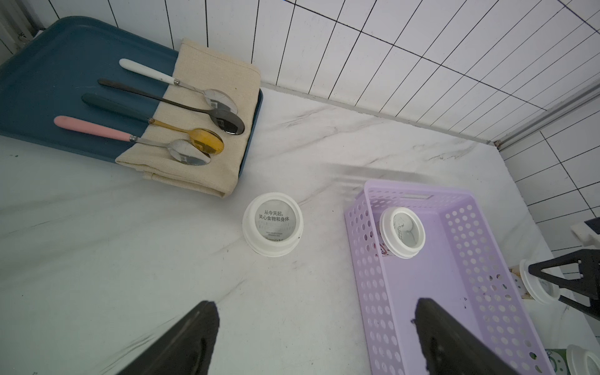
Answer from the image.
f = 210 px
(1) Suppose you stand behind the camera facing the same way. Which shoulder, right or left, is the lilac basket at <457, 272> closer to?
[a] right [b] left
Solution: [a] right
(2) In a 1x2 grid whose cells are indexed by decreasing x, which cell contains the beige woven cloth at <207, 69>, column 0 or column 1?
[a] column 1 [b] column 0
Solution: [a] column 1
